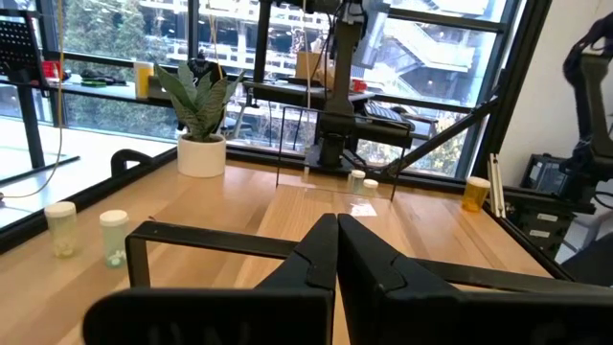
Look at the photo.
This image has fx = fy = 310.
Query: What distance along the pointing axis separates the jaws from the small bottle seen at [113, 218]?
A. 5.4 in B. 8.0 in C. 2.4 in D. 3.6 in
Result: B. 8.0 in
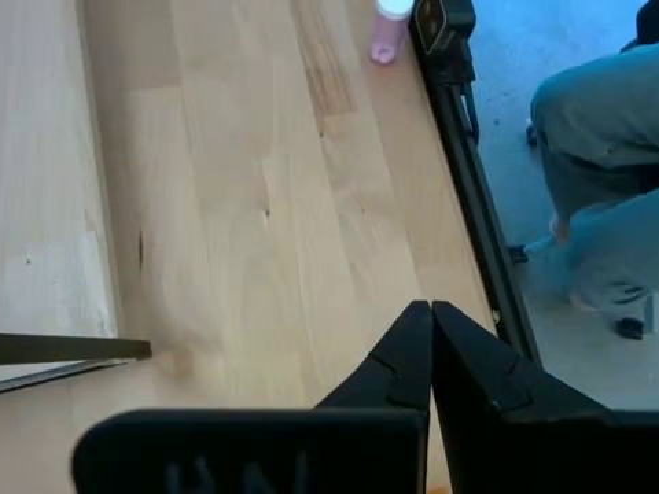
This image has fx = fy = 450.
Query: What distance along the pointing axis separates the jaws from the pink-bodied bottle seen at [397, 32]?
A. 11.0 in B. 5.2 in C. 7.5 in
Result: A. 11.0 in
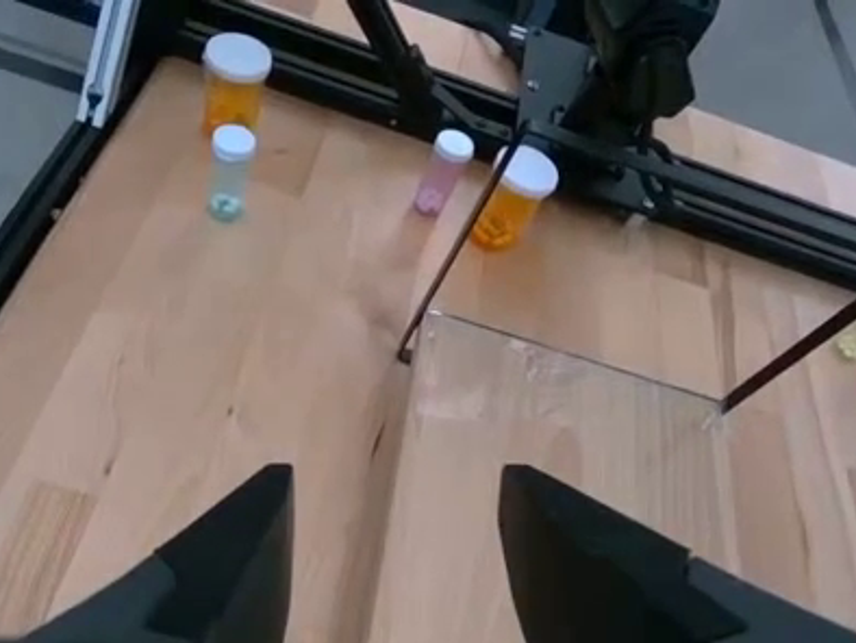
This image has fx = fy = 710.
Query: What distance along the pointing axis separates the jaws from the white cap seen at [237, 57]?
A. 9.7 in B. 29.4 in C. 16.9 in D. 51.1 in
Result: C. 16.9 in
